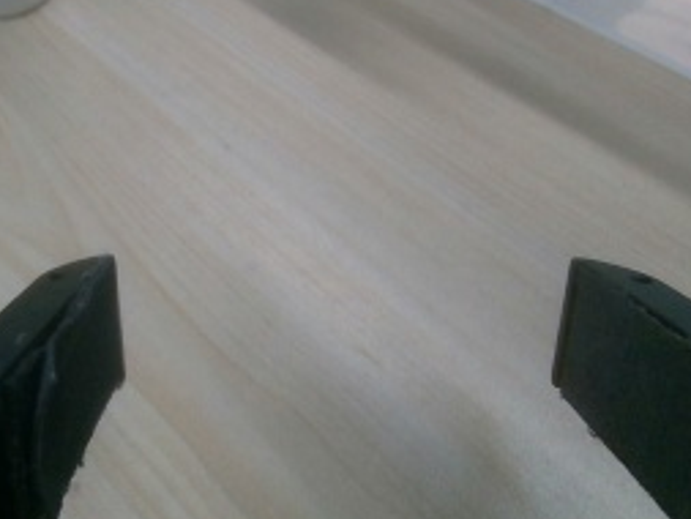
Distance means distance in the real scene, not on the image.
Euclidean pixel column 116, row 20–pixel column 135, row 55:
1.9 cm
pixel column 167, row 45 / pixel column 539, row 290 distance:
13.2 cm
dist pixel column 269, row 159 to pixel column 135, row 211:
3.9 cm
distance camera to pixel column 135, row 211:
15.4 cm
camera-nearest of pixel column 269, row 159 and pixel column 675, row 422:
pixel column 675, row 422
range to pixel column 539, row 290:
14.5 cm
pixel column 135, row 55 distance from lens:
18.0 cm
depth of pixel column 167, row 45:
18.2 cm
